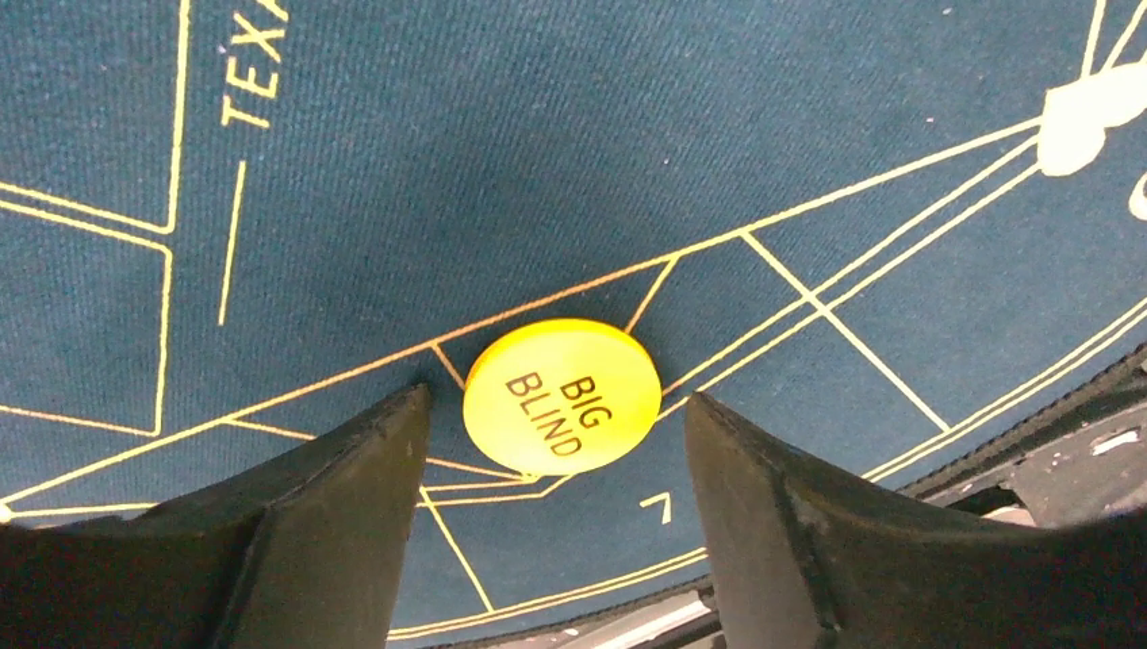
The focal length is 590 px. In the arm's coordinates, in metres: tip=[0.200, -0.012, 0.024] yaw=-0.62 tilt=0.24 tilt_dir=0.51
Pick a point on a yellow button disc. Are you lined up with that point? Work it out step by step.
Yellow button disc: at (562, 399)
Going straight down, the gripper lands at: (553, 399)
Gap right in the picture ≈ 0.002 m
Gap up in the picture ≈ 0.003 m
Picture right, in the arm's axes = (cos(yaw), sin(yaw)) = (cos(-0.62), sin(-0.62)) = (0.814, -0.581)
Picture up, in the arm's axes = (-sin(yaw), cos(yaw)) = (0.581, 0.814)
Move = gap right × picture right + gap up × picture up = 0.002 × (0.814, -0.581) + 0.003 × (0.581, 0.814) = (0.003, 0.001) m
Goal = tip + move = (0.200, -0.012) + (0.003, 0.001) = (0.203, -0.011) m
Distance to move = √(0.003² + 0.001²) = 0.003 m
Lined up (within 0.02 m)? 0.003 < 0.02, so yes
